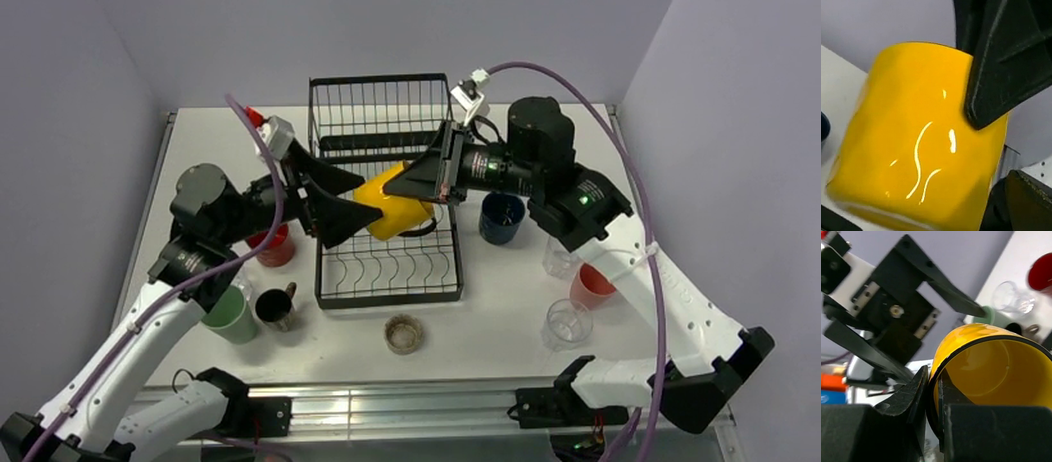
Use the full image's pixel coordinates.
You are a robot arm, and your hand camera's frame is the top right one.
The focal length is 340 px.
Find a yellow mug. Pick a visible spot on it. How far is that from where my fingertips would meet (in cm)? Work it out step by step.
Where the fingertips would meet: pixel (909, 175), depth ≈ 14.9 cm
Yellow mug: pixel (920, 154), depth ≈ 14.9 cm
Ahead = object depth - fingertip depth = 14.9 - 14.9 = 0.0 cm
Right of the fingertips ≈ 0.5 cm
Down from the fingertips ≈ -0.9 cm
Distance = √(ahead² + right² + down²) = √(0.0² + 0.5² + (-0.9)²) = 1.0 cm
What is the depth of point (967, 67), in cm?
16.4
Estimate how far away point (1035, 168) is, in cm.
54.9
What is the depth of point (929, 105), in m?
0.15
